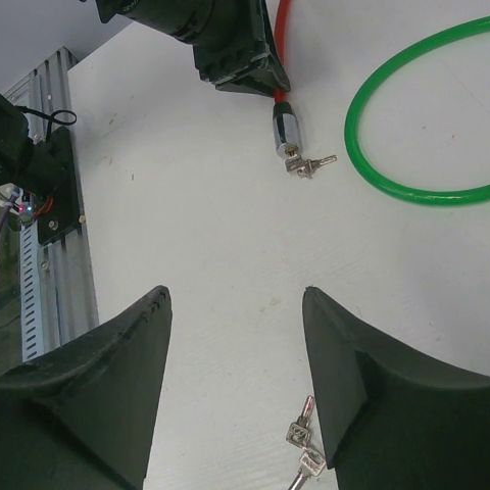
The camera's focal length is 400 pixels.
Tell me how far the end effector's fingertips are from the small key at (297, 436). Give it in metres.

0.221

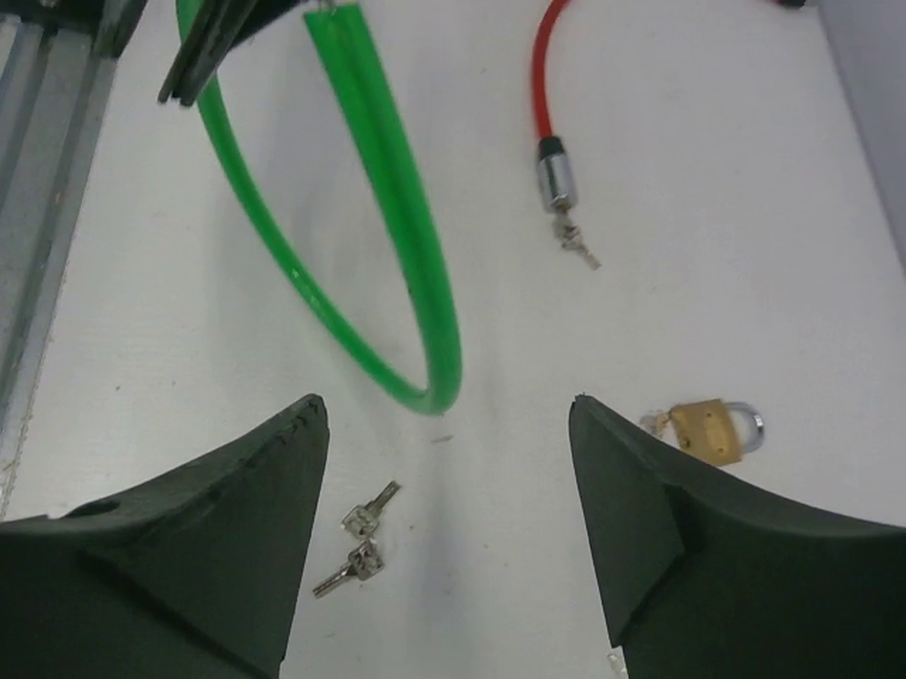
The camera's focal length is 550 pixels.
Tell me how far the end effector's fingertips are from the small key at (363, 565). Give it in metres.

0.206

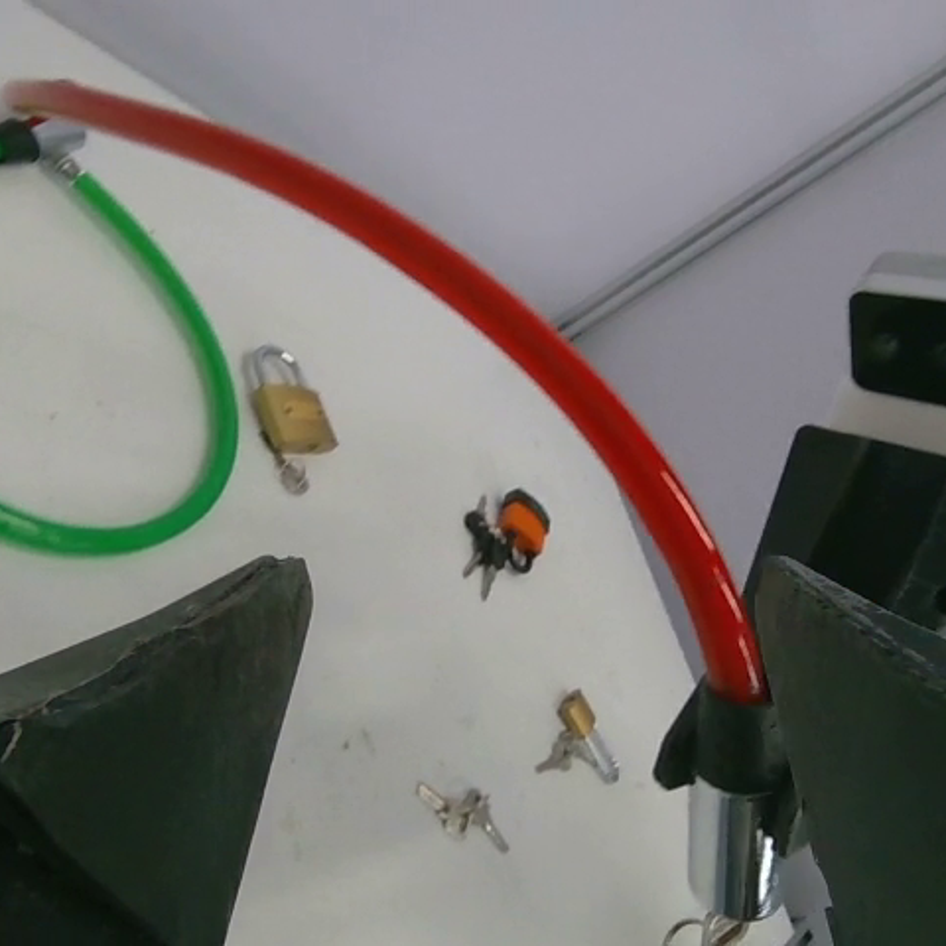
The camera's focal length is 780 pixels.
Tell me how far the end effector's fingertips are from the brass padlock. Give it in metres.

0.348

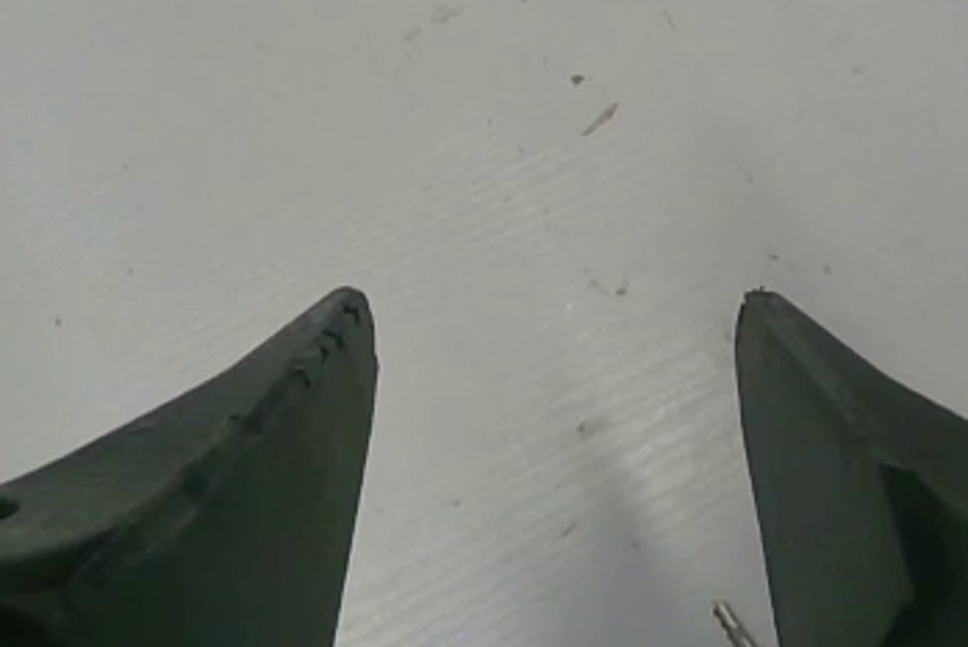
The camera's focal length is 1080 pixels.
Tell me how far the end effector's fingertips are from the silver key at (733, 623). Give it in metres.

0.191

